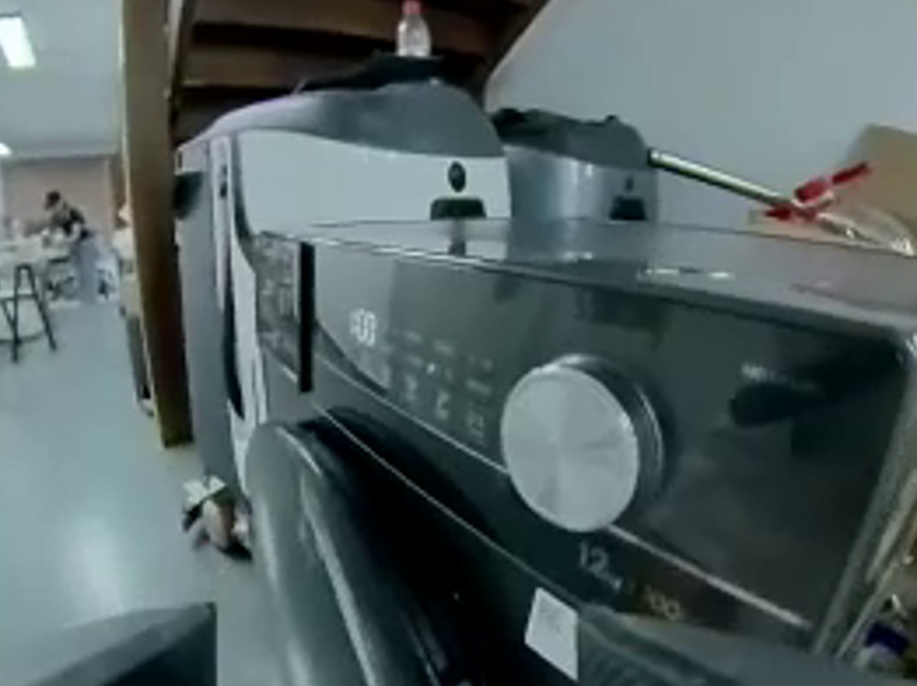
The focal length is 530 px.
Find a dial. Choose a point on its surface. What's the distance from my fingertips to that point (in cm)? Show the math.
Where the fingertips would meet: pixel (364, 598), depth ≈ 10.7 cm
Dial: pixel (582, 442), depth ≈ 18.6 cm
Forward = object depth − fingertip depth = 18.6 − 10.7 = 7.9 cm
Right of the fingertips ≈ 7.5 cm
Down from the fingertips ≈ -1.9 cm
Total distance = √(forward² + right² + down²) = √(7.9² + 7.5² + (-1.9)²) = 11.1 cm
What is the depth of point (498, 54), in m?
1.843
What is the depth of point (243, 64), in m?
1.611
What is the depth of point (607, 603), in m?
0.198
